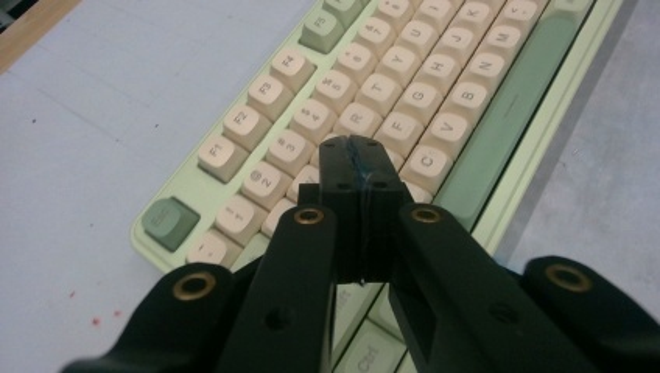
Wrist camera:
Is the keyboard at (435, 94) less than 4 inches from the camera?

no

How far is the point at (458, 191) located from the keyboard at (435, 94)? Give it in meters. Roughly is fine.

0.05 meters

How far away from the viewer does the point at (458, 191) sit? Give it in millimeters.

135 millimeters

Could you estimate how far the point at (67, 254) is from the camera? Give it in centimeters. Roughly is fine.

19 centimeters

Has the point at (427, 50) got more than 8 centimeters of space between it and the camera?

yes

